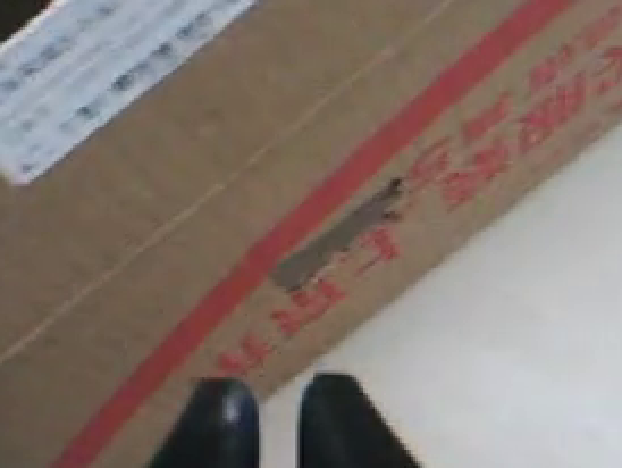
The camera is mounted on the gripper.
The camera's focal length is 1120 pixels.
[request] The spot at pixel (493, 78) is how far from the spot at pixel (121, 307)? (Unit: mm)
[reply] Approximately 119 millimetres
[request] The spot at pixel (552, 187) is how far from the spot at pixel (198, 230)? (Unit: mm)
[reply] Approximately 190 millimetres
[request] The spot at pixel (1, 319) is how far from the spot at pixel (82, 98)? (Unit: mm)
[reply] Approximately 64 millimetres
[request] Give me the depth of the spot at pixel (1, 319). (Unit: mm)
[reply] Approximately 244 millimetres
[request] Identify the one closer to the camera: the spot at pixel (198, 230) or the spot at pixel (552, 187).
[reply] The spot at pixel (198, 230)
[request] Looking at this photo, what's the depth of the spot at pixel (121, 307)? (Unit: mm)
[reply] Approximately 274 millimetres
